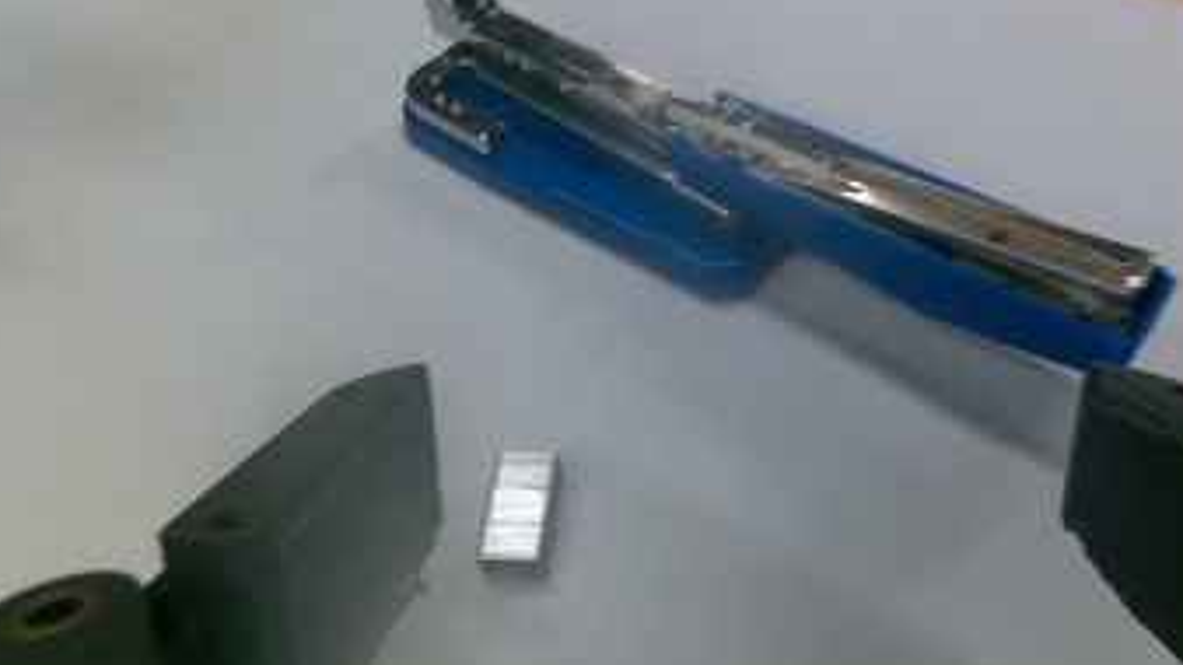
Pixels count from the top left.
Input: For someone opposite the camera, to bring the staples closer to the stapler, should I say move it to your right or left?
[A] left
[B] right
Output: [A]
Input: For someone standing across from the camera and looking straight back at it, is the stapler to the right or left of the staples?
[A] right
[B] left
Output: [B]
